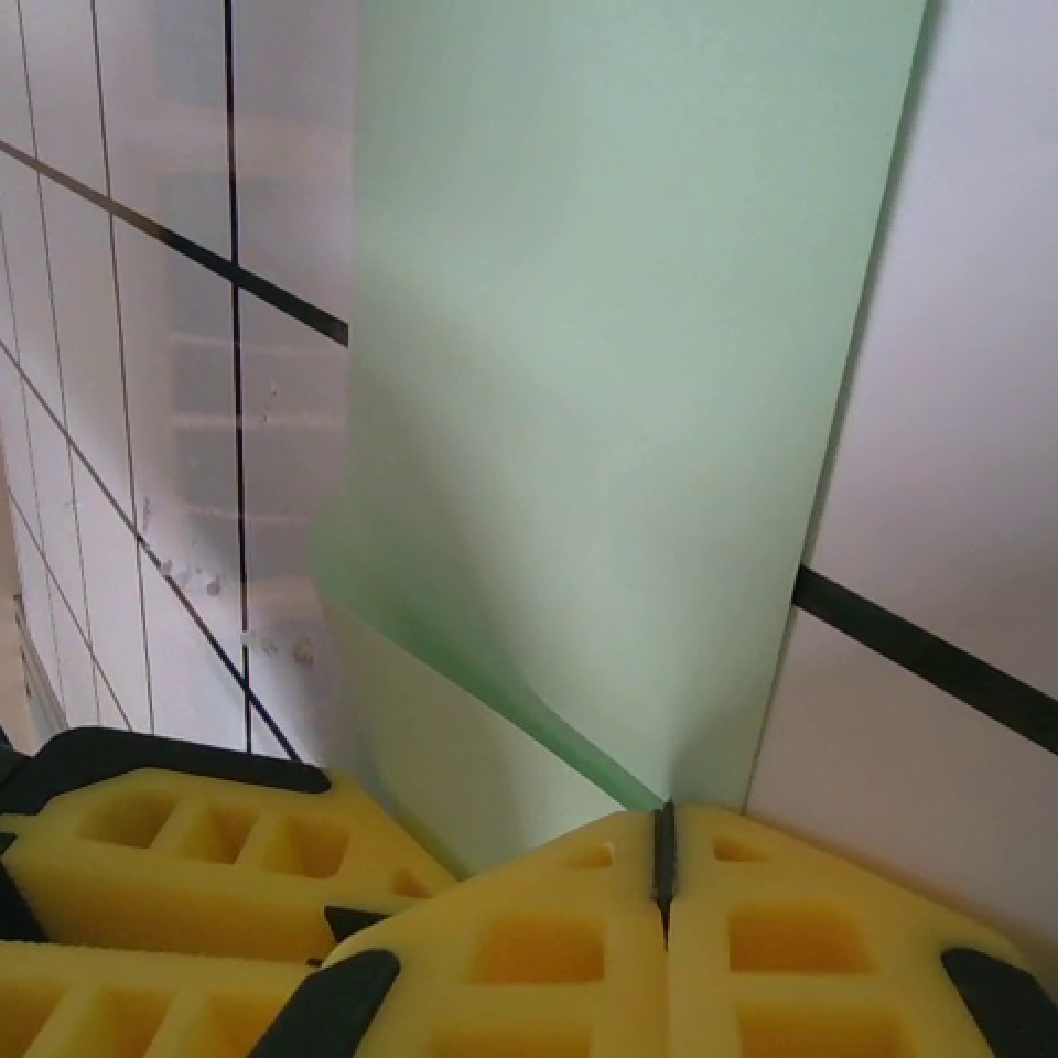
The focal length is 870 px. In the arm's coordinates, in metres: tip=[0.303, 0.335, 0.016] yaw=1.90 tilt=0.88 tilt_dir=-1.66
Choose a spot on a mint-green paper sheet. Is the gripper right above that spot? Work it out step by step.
Mint-green paper sheet: at (616, 197)
Spot straight below the gripper: (700, 843)
Gap right in the image ≈ -0.007 m
Gap up in the image ≈ 0.069 m
Image right, in the arm's axes = (cos(yaw), sin(yaw)) = (cos(1.90), sin(1.90)) = (-0.323, 0.946)
Image up, in the arm's axes = (-sin(yaw), cos(yaw)) = (-0.946, -0.323)
Move = gap right × image right + gap up × image up = -0.007 × (-0.323, 0.946) + 0.069 × (-0.946, -0.323) = (-0.063, -0.029) m
New position = tip + move = (0.303, 0.335) + (-0.063, -0.029) = (0.240, 0.306) m
Length of the move = √((-0.063)² + (-0.029)²) = 0.069 m
Lined up (within 0.02 m)? 0.069 ≥ 0.02, so no
